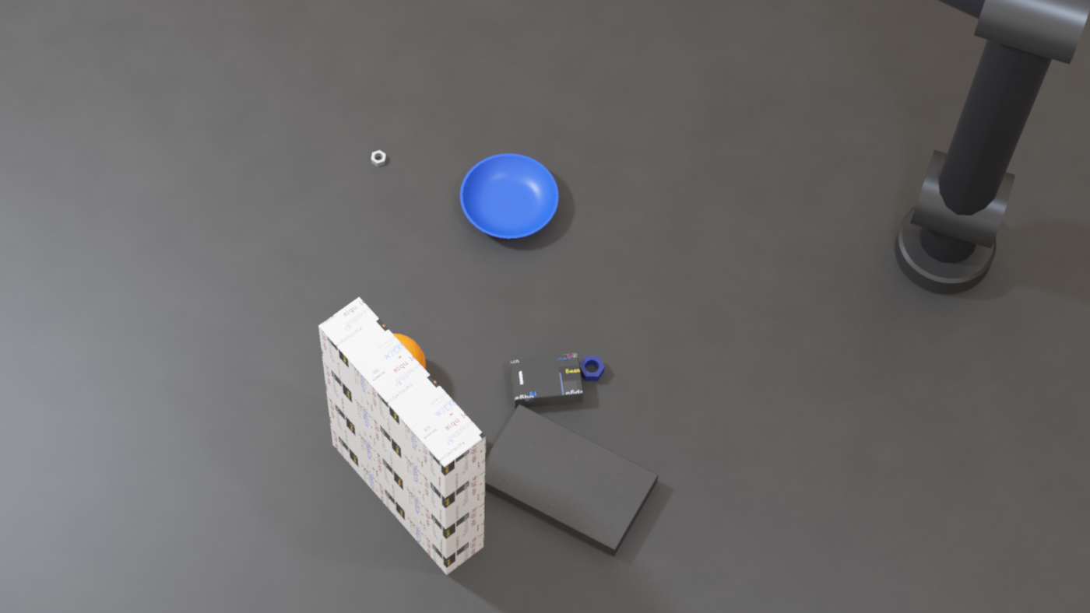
Q: How far is the nut at pixel (378, 162) from where the picture was taken? Give it in m.
A: 2.83 meters or so.
Q: For this image, determine the depth of the box at pixel (404, 435). Give it in m.
A: Approximately 2.39 meters.
Q: camera to point (620, 456) distance pls
Give it in m.
A: 2.65 meters from the camera.
Q: What's the z-distance of the bowl at pixel (509, 195) from the camera? Give it in m.
A: Estimated at 2.82 meters.
Q: Quick one: depth of point (1035, 105)? Give it in m.
A: Approximately 2.91 meters.
Q: Find the distance between point (482, 520) and the camera. Give it in m.
A: 2.54 meters.
Q: camera to point (983, 153) distance pls
Give it in m.
A: Looks like 2.51 meters.
